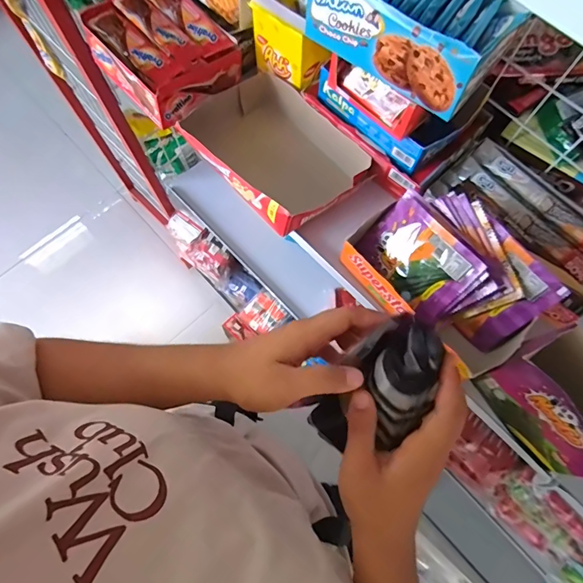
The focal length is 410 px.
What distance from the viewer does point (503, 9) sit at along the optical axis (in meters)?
0.424

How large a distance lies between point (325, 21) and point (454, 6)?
0.431 feet

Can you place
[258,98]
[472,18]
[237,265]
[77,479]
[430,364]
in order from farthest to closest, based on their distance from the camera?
[237,265] → [258,98] → [472,18] → [430,364] → [77,479]

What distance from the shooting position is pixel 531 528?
2.443 feet

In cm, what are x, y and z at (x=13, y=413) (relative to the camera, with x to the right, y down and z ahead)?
(-15.7, 6.9, 23.0)

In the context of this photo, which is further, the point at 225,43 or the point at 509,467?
the point at 509,467

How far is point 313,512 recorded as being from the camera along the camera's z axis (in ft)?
1.388

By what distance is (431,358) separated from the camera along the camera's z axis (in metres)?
0.290

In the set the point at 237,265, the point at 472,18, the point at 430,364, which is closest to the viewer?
the point at 430,364

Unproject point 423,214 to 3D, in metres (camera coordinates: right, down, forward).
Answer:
(0.151, -0.088, 0.466)

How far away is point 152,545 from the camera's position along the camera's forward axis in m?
0.213

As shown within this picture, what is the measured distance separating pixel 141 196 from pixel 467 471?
1.369 m

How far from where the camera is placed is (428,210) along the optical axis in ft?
1.542

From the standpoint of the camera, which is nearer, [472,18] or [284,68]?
[472,18]

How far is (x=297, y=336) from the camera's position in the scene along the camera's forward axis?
0.311m

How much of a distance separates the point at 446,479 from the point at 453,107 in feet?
3.863

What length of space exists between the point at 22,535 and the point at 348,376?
0.655 ft

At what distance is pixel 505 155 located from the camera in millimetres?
541

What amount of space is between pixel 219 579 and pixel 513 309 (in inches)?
15.95

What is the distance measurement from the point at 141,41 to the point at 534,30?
50.8cm

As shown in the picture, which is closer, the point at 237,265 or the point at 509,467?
the point at 509,467

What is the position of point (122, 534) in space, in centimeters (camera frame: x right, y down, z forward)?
(-8.7, 12.5, 20.9)

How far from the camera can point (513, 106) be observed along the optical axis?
52.5 centimetres
